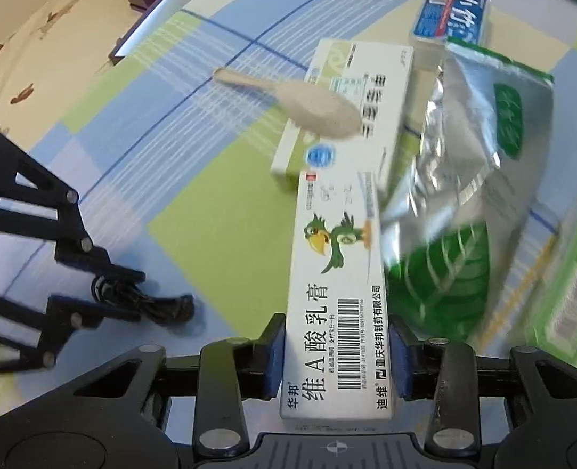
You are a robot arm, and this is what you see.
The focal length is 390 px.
Locate the silver-green foil pouch with one point.
Answer: (465, 191)
Tell me the distance from the camera to the white-green medicine box at (390, 93). No need to be exact. Use a full sentence.
Answer: From the lens, the white-green medicine box at (390, 93) is about 24 centimeters away.
Point to the blue packet, then give the depth in centimeters.
Answer: (452, 17), 25 centimeters
From where this photo was taken, how far away is the spot at (287, 180)? No need to be exact. Use a full sentence.
Answer: The distance between the lens and the spot at (287, 180) is 25 centimeters.
